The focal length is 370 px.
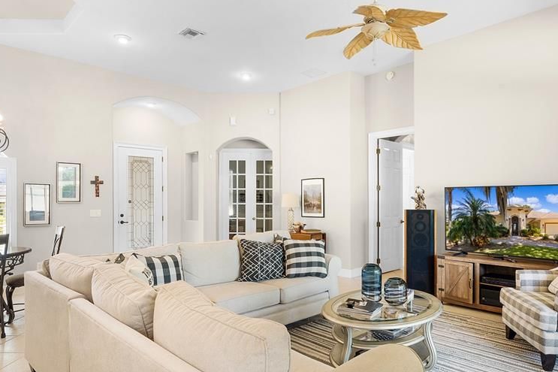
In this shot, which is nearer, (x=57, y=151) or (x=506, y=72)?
(x=506, y=72)

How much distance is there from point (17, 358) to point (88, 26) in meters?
3.51

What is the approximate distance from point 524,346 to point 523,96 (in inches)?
104

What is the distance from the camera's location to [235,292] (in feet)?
10.2

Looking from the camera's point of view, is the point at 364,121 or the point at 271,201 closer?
the point at 364,121

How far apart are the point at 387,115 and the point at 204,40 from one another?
2.92 m

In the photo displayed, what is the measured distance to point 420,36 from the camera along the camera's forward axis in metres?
4.61

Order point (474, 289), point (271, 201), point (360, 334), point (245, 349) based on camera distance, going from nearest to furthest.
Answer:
1. point (245, 349)
2. point (360, 334)
3. point (474, 289)
4. point (271, 201)

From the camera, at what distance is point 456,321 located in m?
3.57

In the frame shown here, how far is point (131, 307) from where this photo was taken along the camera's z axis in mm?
1550

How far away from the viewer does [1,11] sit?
4522 millimetres

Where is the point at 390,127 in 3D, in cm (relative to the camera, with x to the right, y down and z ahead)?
(176, -91, 579)

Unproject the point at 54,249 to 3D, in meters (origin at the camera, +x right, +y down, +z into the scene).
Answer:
(-2.60, 0.74, 4.38)

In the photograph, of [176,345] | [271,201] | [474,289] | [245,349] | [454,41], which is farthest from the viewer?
[271,201]

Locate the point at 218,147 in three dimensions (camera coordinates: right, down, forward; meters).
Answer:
(-1.12, -0.71, 7.07)

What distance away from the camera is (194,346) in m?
1.17

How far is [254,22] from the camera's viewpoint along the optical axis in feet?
14.2

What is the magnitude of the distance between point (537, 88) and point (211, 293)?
3.96 m

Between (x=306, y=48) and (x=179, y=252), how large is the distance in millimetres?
3168

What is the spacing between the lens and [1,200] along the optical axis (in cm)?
488

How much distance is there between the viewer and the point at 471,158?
443 cm

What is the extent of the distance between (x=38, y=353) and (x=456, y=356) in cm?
292

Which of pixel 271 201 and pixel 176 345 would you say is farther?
pixel 271 201
